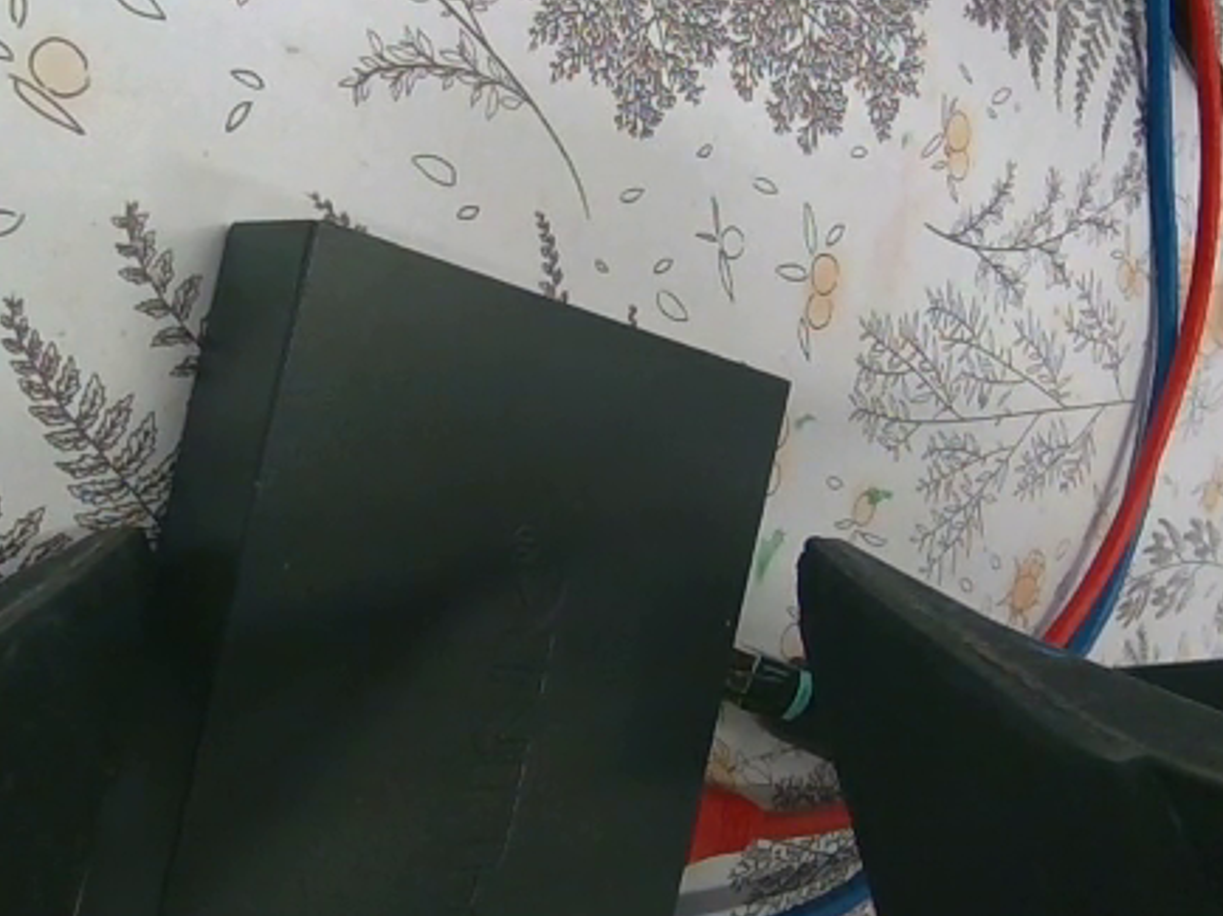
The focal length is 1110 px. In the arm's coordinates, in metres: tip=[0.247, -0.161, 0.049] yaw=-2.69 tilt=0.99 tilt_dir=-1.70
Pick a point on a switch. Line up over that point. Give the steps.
Switch: pixel (449, 675)
Spot straight below the gripper: (449, 554)
Error right in the picture ~ 0.001 m
Error up in the picture ~ -0.017 m
Picture right, in the arm's axes = (cos(yaw), sin(yaw)) = (cos(-2.69), sin(-2.69)) = (-0.900, -0.436)
Picture up, in the arm's axes = (-sin(yaw), cos(yaw)) = (0.436, -0.900)
Move = error right * picture right + error up * picture up = 0.001 * (-0.900, -0.436) + (-0.017) * (0.436, -0.900) = (-0.008, 0.015) m
Goal = tip + move = (0.247, -0.161) + (-0.008, 0.015) = (0.239, -0.146) m
Distance to move = sqrt((-0.008)**2 + 0.015**2) = 0.017 m
Lined up before the move (within 0.02 m)? 0.017 < 0.02, so yes
